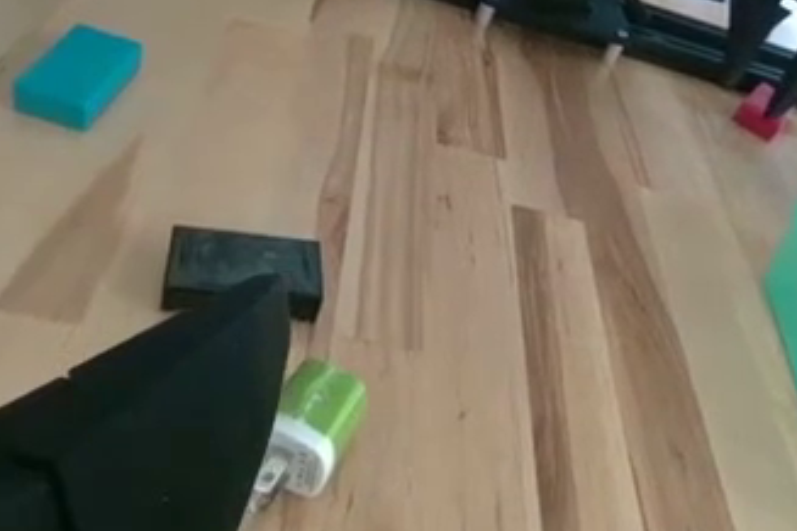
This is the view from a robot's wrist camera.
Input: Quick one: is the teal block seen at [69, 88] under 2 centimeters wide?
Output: no
